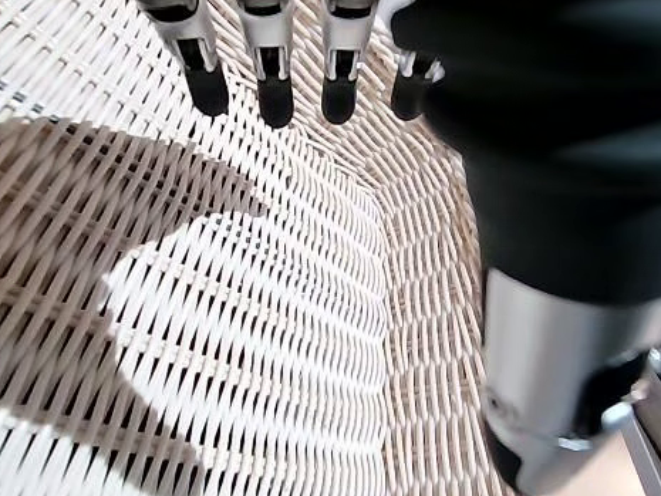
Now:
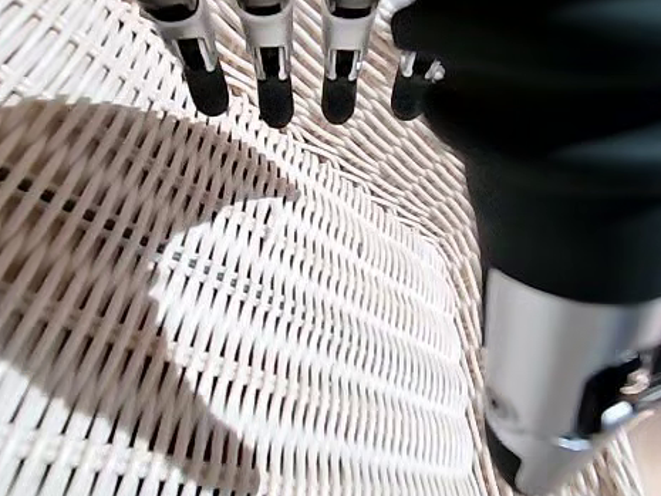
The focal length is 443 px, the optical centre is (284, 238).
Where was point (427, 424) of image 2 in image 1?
[337, 394]
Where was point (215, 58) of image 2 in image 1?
on the gripper
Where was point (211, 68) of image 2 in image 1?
on the gripper
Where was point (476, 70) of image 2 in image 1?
on the gripper
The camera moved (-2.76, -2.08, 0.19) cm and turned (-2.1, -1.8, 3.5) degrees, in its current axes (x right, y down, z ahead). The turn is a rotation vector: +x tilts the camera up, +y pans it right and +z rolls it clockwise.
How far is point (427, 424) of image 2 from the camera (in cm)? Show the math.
Same point in image 1: (337, 394)
Lens distortion: small
With the camera's turn undone = (337, 394) rotated by (2.1, 1.8, -3.5) degrees = (359, 373)
Disparity in x = 359 - 427 = -68 px
Pixels from centre = 359 - 284 = 75 px
Depth = (focal length * move right - pixels from centre * move ahead) / disparity = (443 * (-2.76) - 75 * 0.19) / (-68) = (-1222.68 - 14.25) / (-68) = -1236.93 / (-68) = 18.2 cm
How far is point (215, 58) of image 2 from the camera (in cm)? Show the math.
Same point in image 1: it moves with the camera, so can't triangulate
Estimated depth: about 11.3 cm
